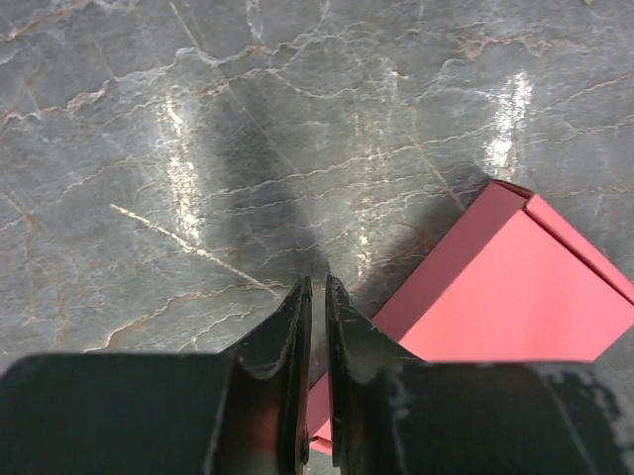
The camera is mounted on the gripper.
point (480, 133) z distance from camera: 14.0 centimeters.
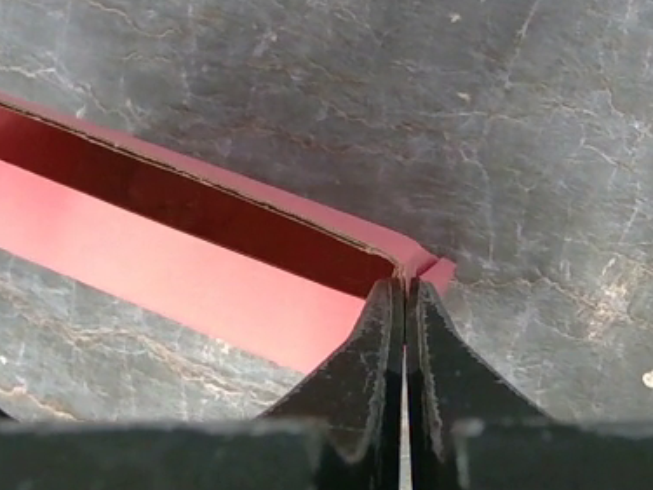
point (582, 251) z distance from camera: 21.5 centimeters.
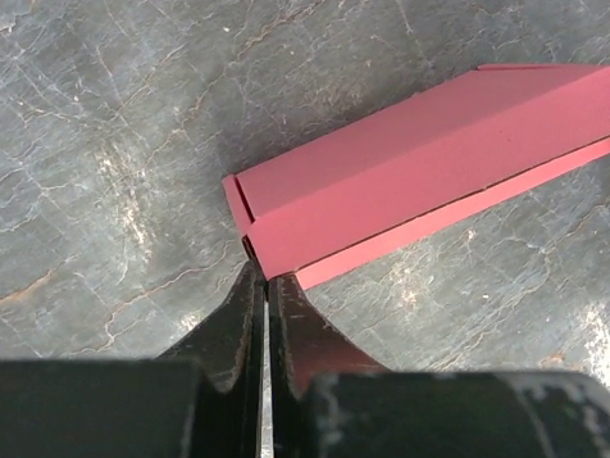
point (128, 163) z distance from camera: 21.1 centimeters.
